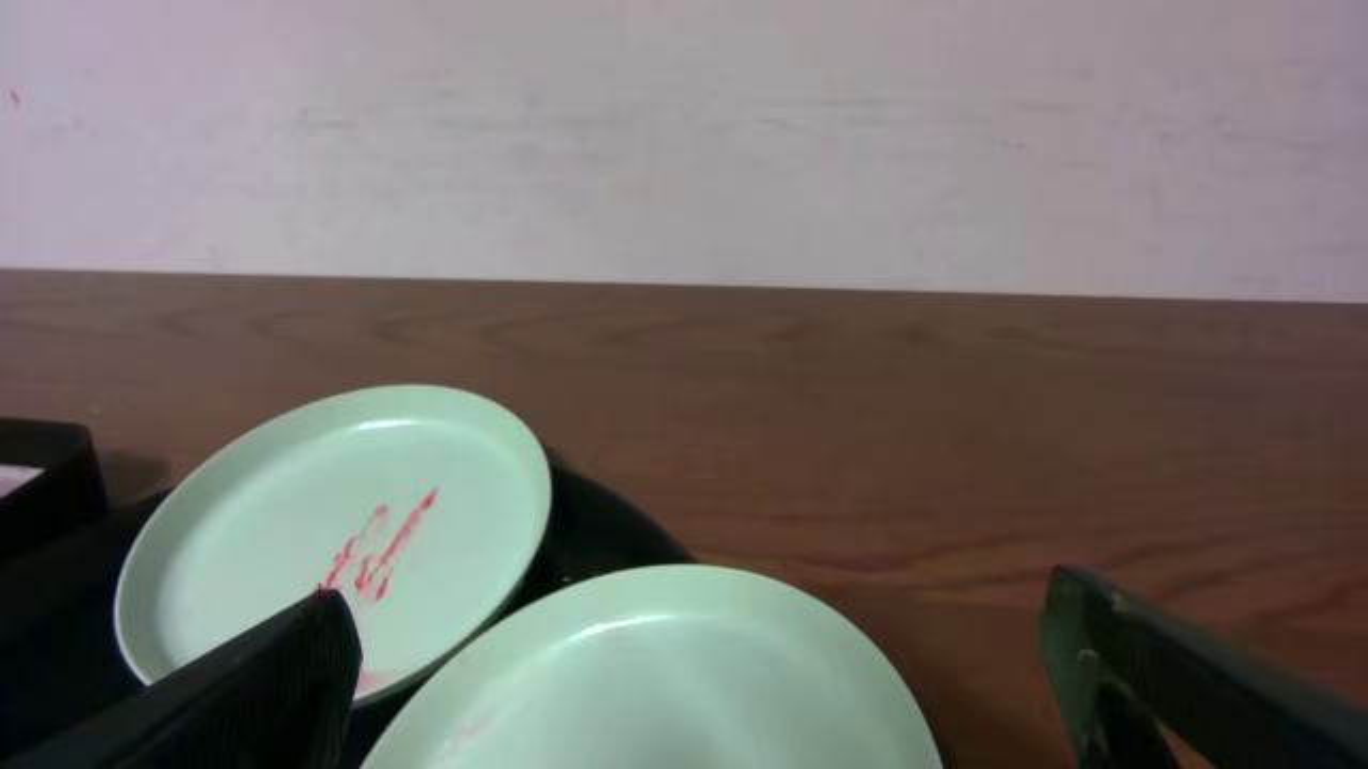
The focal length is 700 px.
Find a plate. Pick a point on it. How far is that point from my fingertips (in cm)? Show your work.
Where the fingertips would meet: pixel (676, 636), depth ≈ 9.5 cm
Plate: pixel (377, 498), depth ≈ 34.3 cm
Ahead = object depth − fingertip depth = 34.3 − 9.5 = 24.8 cm
Right of the fingertips ≈ -14.9 cm
Down from the fingertips ≈ 2.3 cm
Straight-line distance = √(ahead² + right² + down²) = √(24.8² + (-14.9)² + 2.3²) = 29.0 cm
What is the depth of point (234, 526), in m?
0.332
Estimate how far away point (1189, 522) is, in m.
0.350
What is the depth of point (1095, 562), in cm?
33.0
